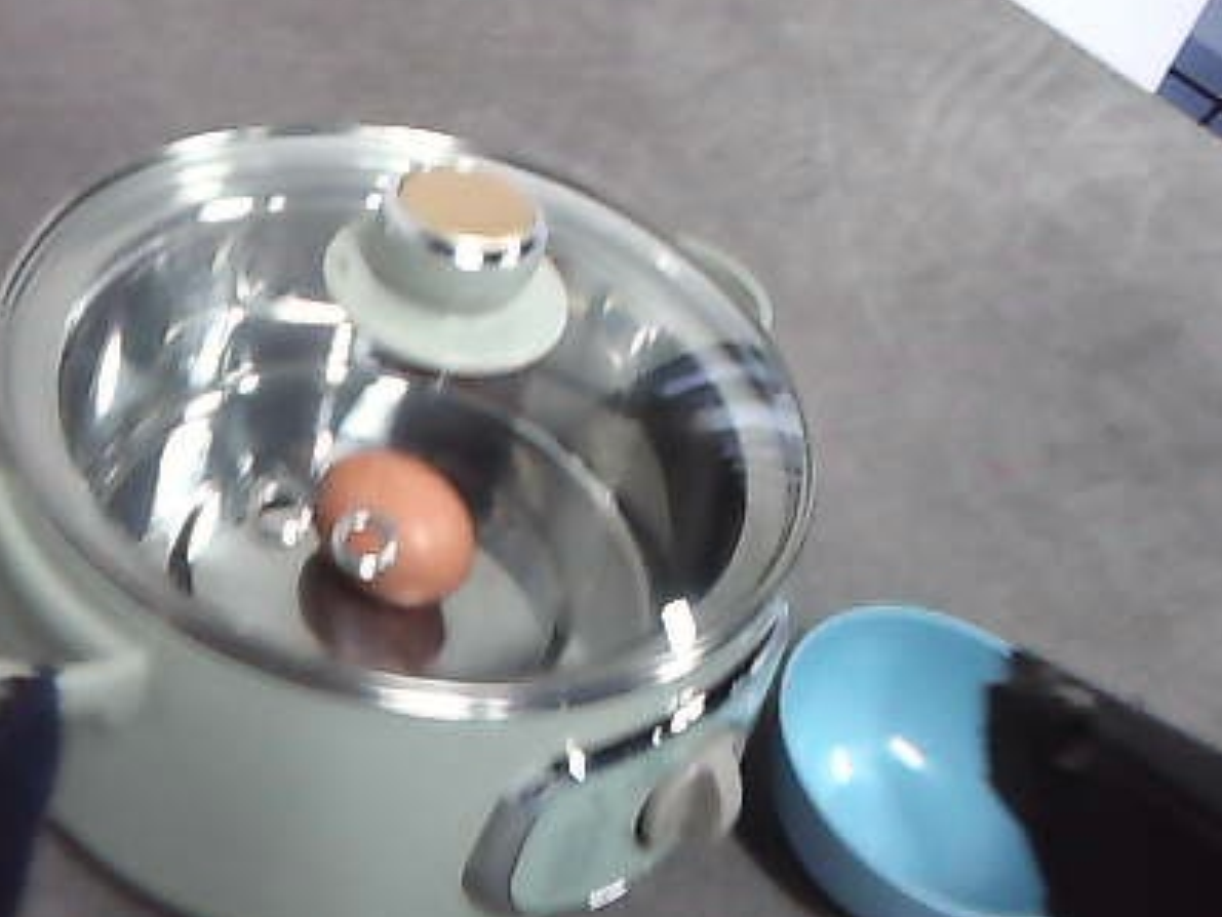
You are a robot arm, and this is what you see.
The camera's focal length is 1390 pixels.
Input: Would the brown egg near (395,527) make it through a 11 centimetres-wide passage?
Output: Yes.
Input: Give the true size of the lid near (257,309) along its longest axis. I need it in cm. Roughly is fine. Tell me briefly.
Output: My estimate is 24 centimetres.
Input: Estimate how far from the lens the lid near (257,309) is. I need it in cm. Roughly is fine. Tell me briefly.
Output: 46 centimetres from the camera.
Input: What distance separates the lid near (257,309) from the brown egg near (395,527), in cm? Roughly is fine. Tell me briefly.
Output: Looks like 9 centimetres.
